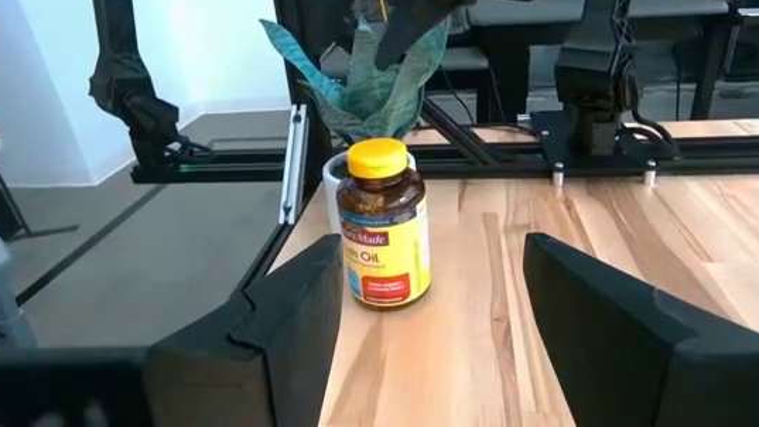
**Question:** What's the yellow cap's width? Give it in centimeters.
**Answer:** ~4.4 cm

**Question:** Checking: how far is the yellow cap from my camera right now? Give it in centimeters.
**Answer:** ~33.6 cm

